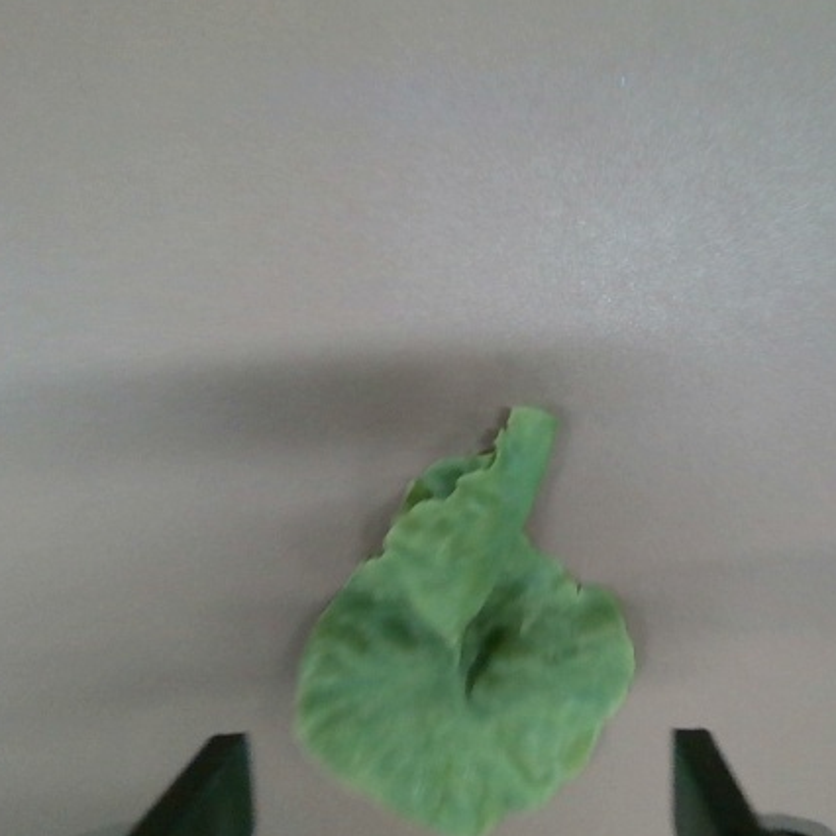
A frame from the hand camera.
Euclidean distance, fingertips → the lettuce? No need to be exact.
It measures 6 cm.

